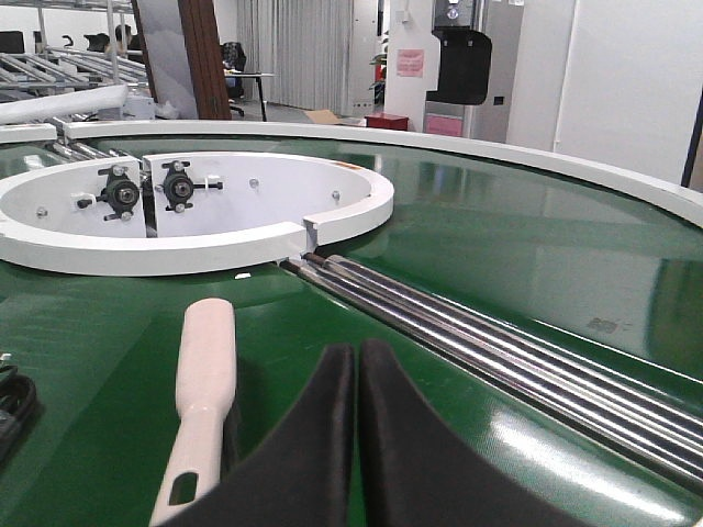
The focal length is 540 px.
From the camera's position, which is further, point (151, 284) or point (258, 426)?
point (151, 284)

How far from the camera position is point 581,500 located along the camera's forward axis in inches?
13.16

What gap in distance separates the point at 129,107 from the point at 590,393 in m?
1.88

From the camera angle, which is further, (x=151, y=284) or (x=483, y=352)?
(x=151, y=284)

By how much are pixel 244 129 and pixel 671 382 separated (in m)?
1.45

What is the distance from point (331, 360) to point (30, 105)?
80.72 inches

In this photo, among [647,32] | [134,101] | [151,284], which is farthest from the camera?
[647,32]

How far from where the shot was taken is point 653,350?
0.51 m

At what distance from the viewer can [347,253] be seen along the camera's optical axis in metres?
0.74

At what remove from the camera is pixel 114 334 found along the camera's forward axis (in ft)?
1.65

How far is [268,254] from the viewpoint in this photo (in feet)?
2.18

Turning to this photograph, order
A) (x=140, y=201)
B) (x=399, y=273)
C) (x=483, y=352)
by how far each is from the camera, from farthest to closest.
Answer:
(x=140, y=201), (x=399, y=273), (x=483, y=352)

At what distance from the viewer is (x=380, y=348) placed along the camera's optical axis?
0.361 ft

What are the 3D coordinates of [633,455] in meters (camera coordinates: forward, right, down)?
(0.374, 0.192, 0.143)

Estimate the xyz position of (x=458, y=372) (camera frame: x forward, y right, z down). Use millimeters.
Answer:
(462, 90, 108)

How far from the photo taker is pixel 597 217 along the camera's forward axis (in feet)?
3.07

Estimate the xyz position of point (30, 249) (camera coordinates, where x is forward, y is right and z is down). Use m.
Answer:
(0.618, -0.363, 0.005)

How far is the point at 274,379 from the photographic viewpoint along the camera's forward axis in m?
0.45

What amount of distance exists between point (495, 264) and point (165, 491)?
0.56 meters

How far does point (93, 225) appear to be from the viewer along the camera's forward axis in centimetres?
100.1

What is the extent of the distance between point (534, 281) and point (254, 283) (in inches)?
13.21

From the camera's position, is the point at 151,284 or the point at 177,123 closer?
the point at 151,284

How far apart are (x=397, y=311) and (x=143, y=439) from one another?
28.0 centimetres
